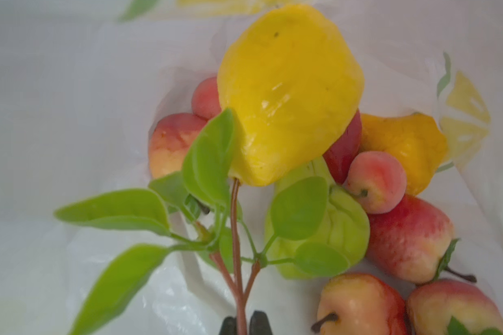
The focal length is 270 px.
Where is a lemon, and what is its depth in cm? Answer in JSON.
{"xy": [291, 74], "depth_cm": 10.1}
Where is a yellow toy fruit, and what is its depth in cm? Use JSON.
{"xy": [410, 137], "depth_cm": 21.2}
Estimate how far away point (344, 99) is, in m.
0.105
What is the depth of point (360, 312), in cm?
17.0
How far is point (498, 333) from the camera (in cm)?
15.4
